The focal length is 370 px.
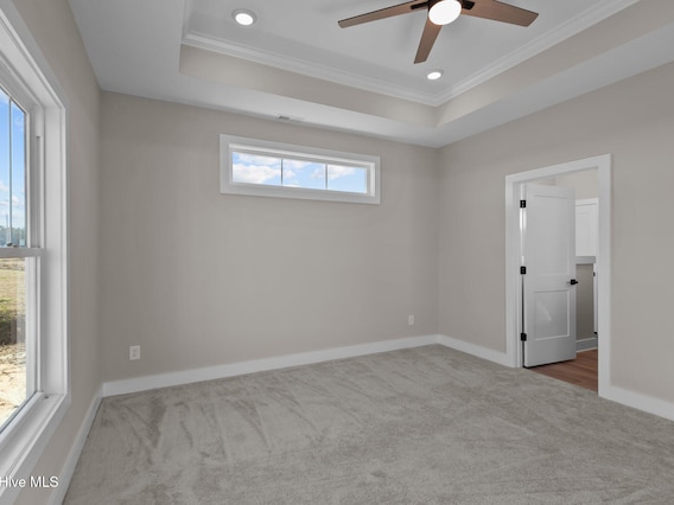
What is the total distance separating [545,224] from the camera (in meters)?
4.22

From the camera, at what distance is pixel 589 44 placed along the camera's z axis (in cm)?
278

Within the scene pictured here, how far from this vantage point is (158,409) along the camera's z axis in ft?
9.53

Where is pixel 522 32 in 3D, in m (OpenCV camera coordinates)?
(1.45, -1.72, 2.94)

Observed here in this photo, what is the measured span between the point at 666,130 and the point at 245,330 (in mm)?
3917

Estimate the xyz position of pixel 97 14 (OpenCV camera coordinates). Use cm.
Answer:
(-144, -143, 221)

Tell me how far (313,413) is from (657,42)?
11.6ft

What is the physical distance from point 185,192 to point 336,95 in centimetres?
171

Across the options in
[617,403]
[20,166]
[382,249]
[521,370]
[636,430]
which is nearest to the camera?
[20,166]

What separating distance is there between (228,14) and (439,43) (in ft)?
5.52

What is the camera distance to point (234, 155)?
3.81 metres

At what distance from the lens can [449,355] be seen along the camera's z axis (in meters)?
4.46

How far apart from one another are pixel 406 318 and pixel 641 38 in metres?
3.41

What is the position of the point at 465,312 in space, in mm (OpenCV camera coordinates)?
(1588, 741, 4641)

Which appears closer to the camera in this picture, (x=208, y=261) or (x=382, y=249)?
(x=208, y=261)

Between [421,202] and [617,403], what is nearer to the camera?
[617,403]

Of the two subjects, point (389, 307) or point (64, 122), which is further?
point (389, 307)

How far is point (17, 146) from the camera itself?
1.65 m

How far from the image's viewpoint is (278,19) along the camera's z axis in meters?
2.74

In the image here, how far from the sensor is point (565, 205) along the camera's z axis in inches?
172

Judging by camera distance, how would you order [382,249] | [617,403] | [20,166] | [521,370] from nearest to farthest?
[20,166], [617,403], [521,370], [382,249]

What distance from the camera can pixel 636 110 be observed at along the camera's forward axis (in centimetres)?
302

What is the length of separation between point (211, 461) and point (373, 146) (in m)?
3.66
